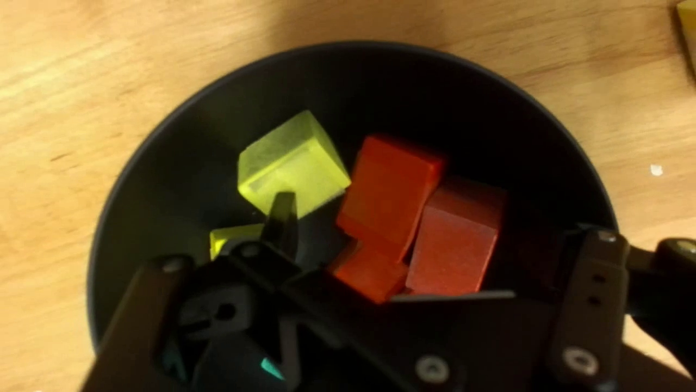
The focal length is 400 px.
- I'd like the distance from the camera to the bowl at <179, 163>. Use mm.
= 147
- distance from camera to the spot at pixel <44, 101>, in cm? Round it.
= 18
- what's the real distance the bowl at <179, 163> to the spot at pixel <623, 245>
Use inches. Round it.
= 6
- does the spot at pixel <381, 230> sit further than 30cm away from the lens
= No.
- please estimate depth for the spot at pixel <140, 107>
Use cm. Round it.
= 18
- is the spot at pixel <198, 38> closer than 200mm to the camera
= Yes.
